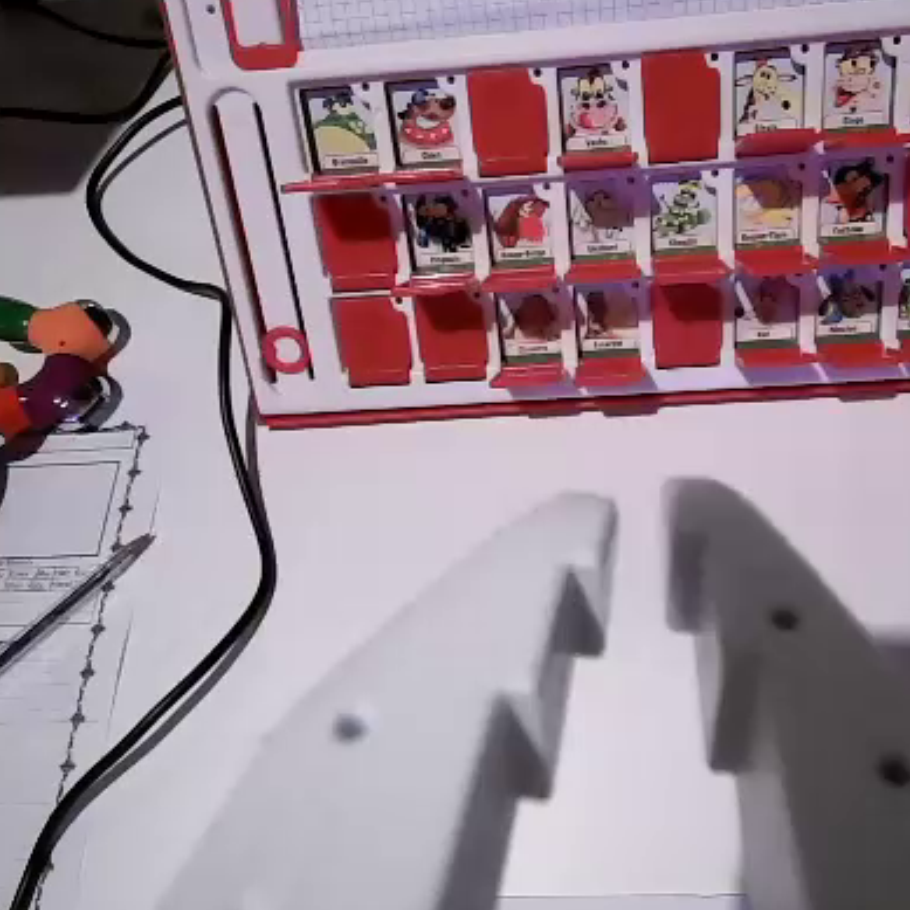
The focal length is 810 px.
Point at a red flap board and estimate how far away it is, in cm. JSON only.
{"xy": [684, 87], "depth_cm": 28.8}
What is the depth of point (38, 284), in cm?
38.8
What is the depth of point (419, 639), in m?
0.075
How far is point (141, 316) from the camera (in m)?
0.374
